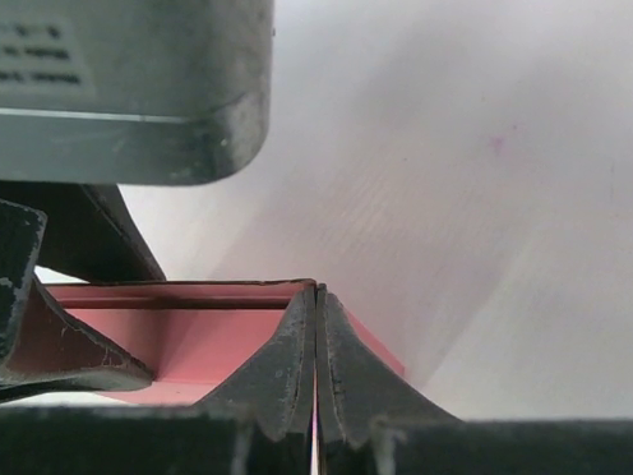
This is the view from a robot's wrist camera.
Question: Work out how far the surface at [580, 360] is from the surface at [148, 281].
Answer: My estimate is 16.1 centimeters.

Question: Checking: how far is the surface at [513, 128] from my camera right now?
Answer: I'd say 26.3 centimeters.

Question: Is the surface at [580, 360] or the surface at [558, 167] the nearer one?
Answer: It looks like the surface at [580, 360] is nearer.

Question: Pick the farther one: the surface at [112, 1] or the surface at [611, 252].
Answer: I think the surface at [611, 252].

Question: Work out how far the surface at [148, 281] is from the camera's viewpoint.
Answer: That's 17.7 centimeters.

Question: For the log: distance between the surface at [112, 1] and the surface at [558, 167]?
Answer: That's roughly 23.6 centimeters.

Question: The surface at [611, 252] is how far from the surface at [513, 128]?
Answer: approx 7.6 centimeters

